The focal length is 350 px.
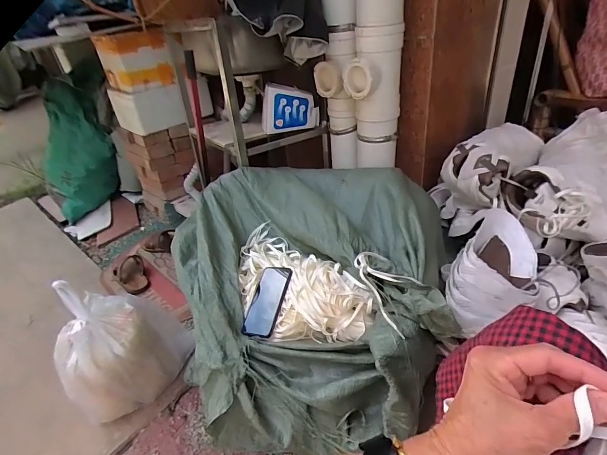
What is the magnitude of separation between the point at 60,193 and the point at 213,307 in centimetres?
146.1

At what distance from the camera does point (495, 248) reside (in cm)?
73.1

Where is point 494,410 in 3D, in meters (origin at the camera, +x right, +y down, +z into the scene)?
(0.137, 0.131, 0.248)

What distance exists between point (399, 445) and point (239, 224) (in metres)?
0.727

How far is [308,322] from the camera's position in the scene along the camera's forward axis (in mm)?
702

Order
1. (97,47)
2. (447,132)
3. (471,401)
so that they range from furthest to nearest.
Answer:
(97,47) > (447,132) > (471,401)

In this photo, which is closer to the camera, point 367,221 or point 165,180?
point 367,221

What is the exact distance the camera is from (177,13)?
1.065m

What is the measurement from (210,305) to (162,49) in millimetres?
1004

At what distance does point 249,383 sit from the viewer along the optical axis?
0.670 metres

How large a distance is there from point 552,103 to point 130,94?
1.476 m

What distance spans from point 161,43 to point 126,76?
17.7 cm

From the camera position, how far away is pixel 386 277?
65.3 cm

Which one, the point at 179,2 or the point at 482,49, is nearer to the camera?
the point at 482,49

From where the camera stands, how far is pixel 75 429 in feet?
2.536

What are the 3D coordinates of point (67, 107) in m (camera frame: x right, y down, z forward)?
(-1.079, -0.548, 1.577)

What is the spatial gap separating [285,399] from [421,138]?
0.751 m

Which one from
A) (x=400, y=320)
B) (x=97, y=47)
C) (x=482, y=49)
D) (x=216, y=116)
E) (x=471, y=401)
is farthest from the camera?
(x=216, y=116)

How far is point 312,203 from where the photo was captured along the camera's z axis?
0.824 meters

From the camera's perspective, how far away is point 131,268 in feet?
4.095

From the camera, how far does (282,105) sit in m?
1.038

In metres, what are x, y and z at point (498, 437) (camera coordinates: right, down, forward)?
(0.134, 0.145, 0.238)

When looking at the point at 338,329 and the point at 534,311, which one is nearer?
the point at 534,311
